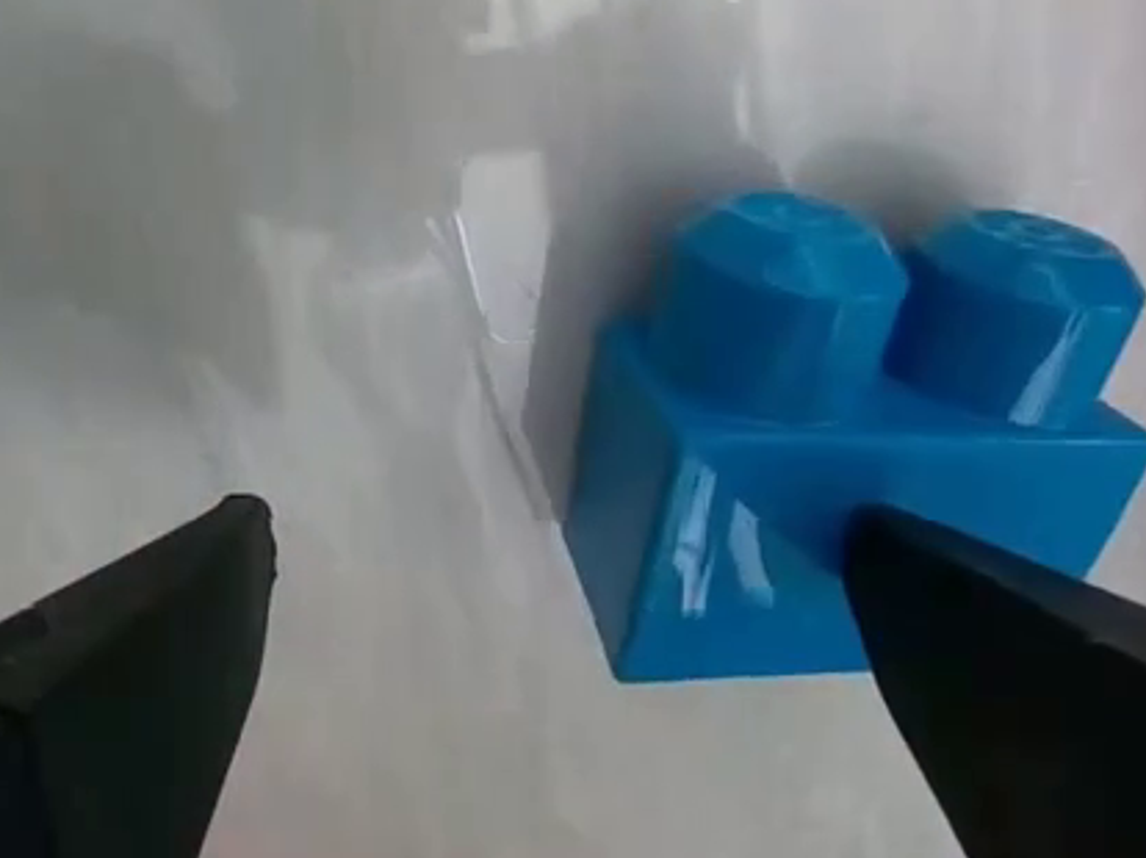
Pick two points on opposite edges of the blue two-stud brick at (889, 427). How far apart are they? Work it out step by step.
Actual size: about 7.1 cm
Endpoints: (580, 443), (1125, 416)
Apparent size = sqrt((1125 - 580)^2 + (443 - 416)^2) = 546 px
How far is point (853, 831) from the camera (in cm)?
20.0
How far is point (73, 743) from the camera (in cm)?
6.4
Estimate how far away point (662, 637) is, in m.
0.12
